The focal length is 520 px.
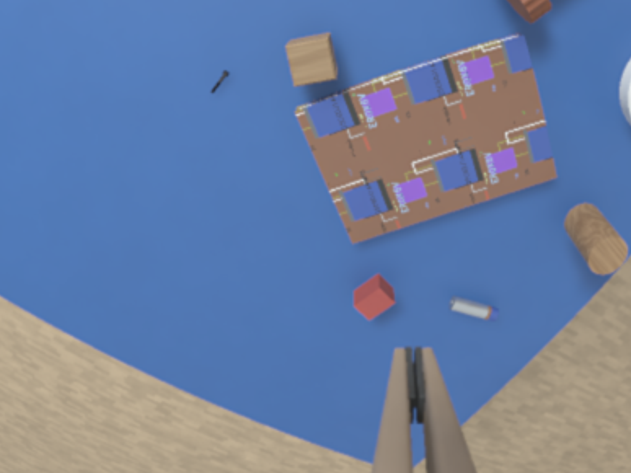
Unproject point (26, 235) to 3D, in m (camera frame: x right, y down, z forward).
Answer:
(-0.307, -0.001, 0.498)

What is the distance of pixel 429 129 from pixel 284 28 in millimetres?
140

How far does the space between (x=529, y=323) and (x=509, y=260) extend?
88 mm

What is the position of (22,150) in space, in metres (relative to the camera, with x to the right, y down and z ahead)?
(-0.287, -0.081, 0.449)

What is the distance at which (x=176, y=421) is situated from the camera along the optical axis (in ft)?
5.71

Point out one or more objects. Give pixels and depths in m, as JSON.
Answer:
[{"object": "battery", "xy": [473, 309], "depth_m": 0.488}, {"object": "cube", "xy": [312, 59], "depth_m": 0.364}, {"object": "block", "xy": [374, 297], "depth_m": 0.474}, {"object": "cylinder", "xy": [595, 238], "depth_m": 0.391}, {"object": "book", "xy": [431, 137], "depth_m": 0.407}]

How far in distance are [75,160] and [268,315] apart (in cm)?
24.3

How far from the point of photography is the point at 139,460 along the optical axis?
1.90 metres

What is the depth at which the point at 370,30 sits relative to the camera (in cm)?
37.9

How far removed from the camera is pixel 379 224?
450 mm

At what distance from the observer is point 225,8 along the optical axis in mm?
378

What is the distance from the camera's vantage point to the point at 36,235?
1.629 feet

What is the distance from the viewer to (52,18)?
386mm

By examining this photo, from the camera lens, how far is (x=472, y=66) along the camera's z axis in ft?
1.23
